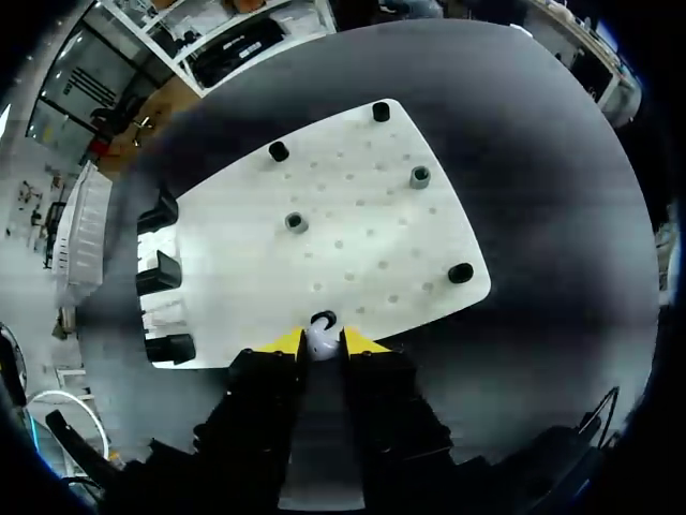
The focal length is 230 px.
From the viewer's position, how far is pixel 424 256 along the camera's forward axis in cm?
12.2

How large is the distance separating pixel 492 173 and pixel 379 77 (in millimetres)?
131

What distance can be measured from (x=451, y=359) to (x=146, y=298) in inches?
10.65

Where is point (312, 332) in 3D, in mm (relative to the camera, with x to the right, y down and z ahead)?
(-8, 36, 96)

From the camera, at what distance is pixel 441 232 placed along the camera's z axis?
0.400ft

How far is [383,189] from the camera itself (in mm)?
135

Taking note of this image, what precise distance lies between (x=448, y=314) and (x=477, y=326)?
2.2cm

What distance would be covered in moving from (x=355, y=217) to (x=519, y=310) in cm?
12.6

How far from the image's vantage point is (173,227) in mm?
177

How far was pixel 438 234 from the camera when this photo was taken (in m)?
0.12

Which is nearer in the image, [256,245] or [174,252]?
[256,245]

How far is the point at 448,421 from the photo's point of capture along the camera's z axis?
4.02 inches

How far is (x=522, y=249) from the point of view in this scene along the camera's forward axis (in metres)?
0.11

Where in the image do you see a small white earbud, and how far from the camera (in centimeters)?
[319,343], 9.1 centimeters

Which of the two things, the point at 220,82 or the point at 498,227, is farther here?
the point at 220,82

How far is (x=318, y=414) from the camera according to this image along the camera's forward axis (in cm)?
12.3

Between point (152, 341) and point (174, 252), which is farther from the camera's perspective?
point (174, 252)

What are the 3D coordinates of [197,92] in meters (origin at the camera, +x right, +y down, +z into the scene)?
(-1.063, -1.259, 1.256)
